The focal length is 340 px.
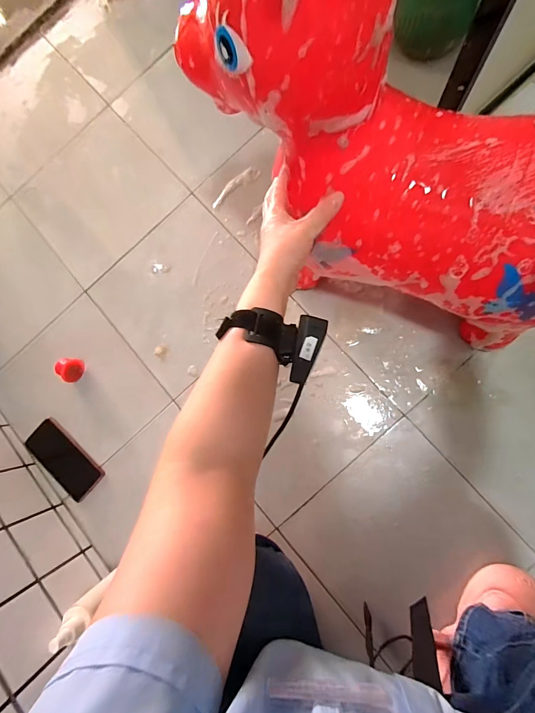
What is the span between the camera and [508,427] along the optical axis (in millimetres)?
556

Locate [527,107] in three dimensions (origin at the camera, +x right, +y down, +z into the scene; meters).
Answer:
(0.460, -0.440, 0.598)

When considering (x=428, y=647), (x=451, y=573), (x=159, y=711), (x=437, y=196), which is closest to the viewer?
(x=159, y=711)

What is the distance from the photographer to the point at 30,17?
780 mm

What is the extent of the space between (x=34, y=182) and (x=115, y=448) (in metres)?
0.597

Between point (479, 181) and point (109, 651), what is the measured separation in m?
0.479

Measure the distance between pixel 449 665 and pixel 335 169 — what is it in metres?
0.691

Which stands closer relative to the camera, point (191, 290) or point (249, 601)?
point (249, 601)

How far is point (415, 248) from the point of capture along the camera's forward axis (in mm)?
400

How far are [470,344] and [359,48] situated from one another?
46.7 cm

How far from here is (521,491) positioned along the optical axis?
543 mm

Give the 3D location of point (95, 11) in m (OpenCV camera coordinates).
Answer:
(-0.383, -0.767, 0.755)

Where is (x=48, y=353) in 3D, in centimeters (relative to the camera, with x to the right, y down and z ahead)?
(-43.1, -0.5, 66.8)

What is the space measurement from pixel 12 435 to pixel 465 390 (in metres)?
0.831

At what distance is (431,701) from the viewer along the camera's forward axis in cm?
24.1

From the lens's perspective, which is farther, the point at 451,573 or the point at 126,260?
the point at 126,260

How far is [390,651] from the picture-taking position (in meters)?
0.534

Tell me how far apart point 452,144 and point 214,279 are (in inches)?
16.81

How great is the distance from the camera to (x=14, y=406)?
0.660m

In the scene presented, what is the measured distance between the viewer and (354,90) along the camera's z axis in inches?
11.70

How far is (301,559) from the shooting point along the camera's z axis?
1.859ft

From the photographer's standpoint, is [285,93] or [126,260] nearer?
[285,93]

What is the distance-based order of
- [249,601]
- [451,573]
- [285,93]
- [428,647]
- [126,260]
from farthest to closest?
1. [126,260]
2. [451,573]
3. [428,647]
4. [285,93]
5. [249,601]
